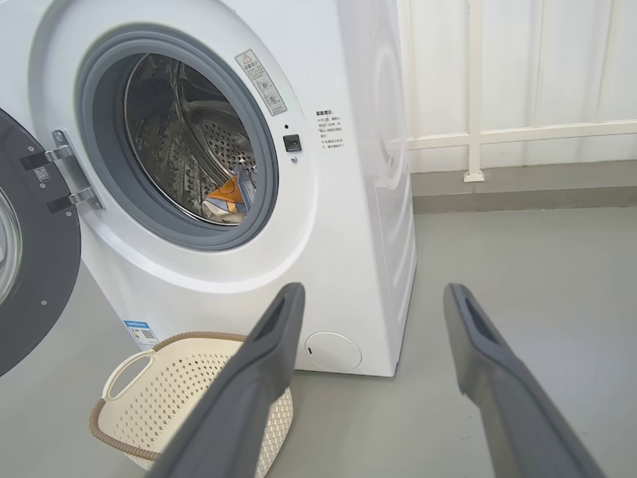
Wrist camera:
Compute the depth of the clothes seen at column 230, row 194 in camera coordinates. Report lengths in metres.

0.653

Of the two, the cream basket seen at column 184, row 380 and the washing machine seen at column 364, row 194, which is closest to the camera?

washing machine

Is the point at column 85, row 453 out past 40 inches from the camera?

Nope.

